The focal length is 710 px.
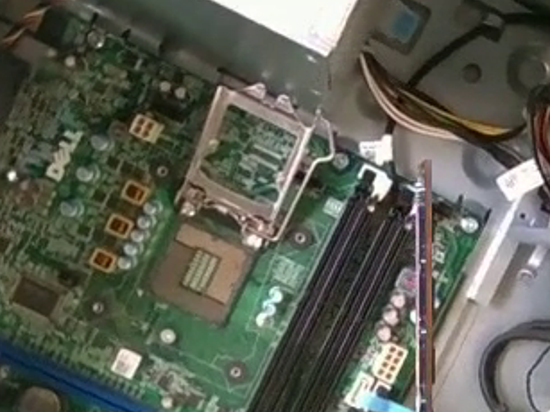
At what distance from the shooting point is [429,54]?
36.2 cm

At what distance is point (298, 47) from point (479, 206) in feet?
0.571

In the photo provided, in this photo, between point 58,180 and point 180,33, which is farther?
point 58,180

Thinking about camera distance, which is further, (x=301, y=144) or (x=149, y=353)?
(x=149, y=353)

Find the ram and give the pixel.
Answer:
(423, 319)

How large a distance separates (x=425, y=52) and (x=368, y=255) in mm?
108

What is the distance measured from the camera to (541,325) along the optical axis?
0.353 m

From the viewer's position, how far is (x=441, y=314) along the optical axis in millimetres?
359

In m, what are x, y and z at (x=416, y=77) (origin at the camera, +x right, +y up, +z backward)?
(0.071, 0.064, -0.357)

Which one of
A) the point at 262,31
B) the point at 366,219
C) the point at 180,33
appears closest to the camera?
the point at 262,31

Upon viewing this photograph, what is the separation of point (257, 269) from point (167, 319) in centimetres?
5.1

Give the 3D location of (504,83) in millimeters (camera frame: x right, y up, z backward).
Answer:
(118, 64, -359)

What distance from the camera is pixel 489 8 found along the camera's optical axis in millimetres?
359

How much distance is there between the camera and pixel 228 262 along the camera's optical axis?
357 millimetres

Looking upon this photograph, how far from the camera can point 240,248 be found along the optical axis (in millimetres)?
357

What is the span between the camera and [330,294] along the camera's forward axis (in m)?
0.349

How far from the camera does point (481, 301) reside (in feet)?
1.157

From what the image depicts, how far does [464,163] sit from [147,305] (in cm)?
17.6
